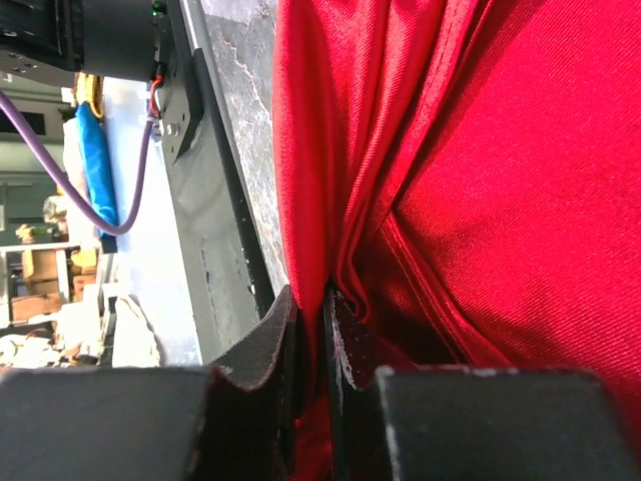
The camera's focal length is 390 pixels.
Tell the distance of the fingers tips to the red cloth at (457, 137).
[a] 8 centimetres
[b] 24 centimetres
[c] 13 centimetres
a
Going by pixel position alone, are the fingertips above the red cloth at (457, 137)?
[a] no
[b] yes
a
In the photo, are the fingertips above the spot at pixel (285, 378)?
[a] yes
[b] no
a
